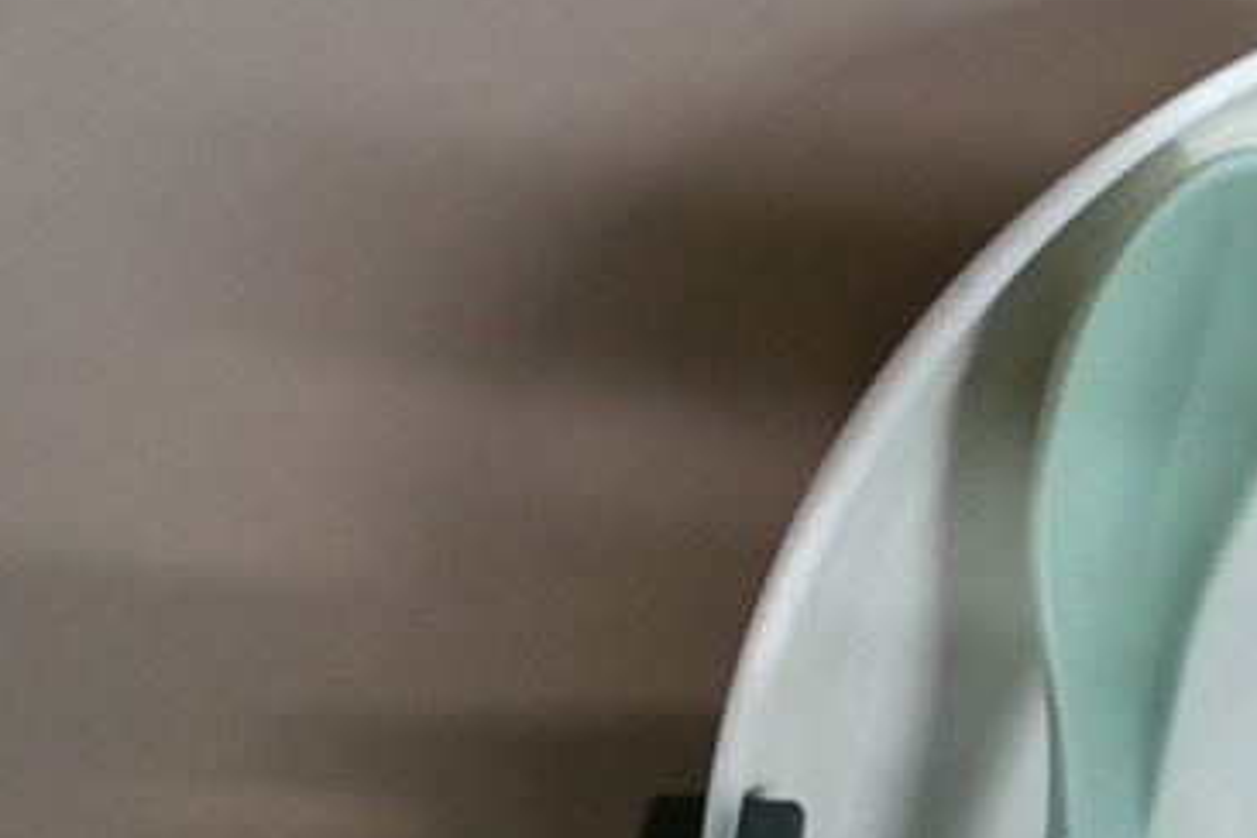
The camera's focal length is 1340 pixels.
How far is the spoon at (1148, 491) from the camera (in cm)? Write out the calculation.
True span ~ 9.5 cm
Endpoints: (1048, 814), (1254, 152)
Apparent span = sqrt((1254 - 1048)**2 + (814 - 152)**2) = 693 px
Distance = focal length * true span / apparent span = 1340 * 9.5 / 693 = 18.4 cm
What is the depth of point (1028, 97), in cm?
18.4
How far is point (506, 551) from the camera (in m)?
0.19
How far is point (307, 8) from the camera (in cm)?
16.3
